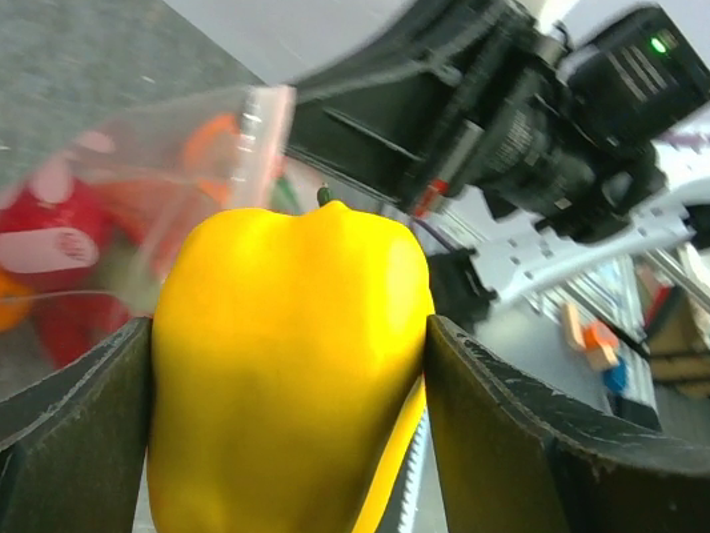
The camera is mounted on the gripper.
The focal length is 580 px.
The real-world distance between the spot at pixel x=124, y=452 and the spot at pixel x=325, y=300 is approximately 5.0 cm.
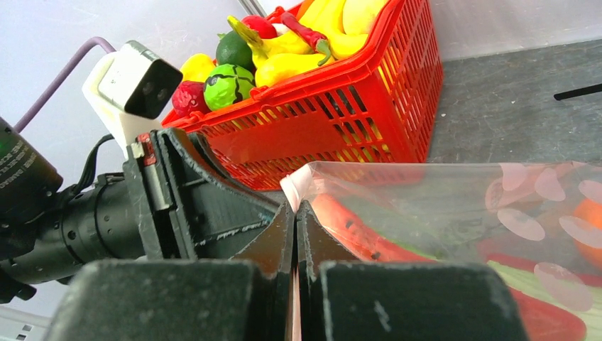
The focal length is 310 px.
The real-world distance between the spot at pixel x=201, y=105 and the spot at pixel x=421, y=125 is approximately 33.8 cm.
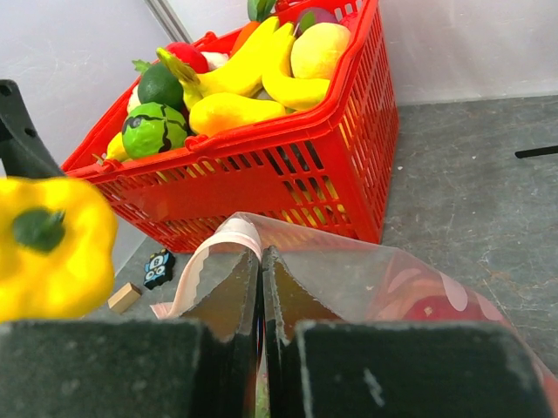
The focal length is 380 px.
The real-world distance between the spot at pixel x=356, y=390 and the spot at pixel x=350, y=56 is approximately 36.0 cm.
